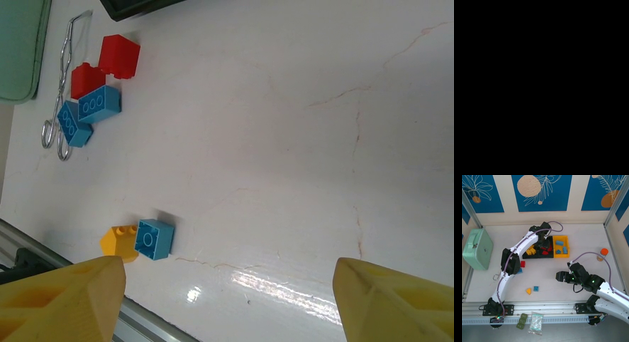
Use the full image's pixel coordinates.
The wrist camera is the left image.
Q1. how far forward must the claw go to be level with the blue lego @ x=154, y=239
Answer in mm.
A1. 143 mm

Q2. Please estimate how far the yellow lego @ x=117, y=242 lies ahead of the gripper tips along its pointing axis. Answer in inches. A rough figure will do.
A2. 6 in

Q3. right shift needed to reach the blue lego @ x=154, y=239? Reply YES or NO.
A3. NO

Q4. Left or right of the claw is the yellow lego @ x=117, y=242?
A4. Left

